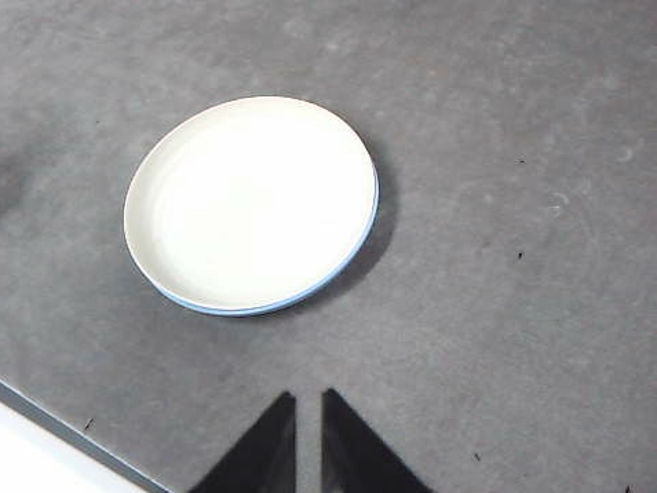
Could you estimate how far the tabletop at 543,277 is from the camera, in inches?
Roughly 17.0 inches from the viewpoint.
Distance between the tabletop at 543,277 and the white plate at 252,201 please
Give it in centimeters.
Close to 23.1 centimeters.
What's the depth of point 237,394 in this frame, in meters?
The depth is 0.428 meters.
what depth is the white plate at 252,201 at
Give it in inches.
Close to 20.1 inches.
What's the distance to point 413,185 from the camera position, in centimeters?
Approximately 49.9 centimeters.
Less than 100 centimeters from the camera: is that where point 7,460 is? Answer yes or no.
Yes
